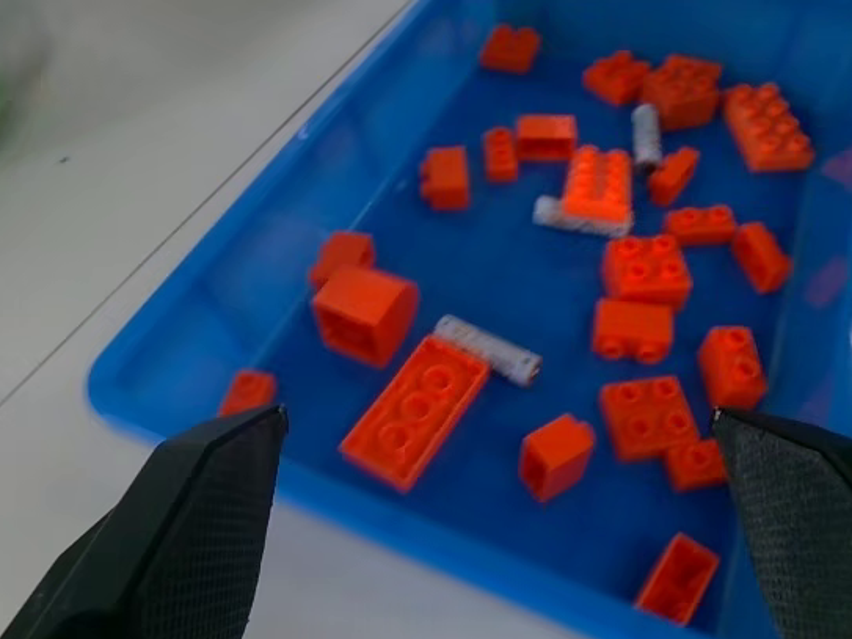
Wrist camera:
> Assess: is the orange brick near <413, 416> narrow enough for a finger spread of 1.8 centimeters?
no
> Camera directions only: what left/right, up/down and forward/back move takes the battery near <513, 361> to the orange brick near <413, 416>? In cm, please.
4.0 centimeters to the left, 2.2 centimeters down, 1.4 centimeters back
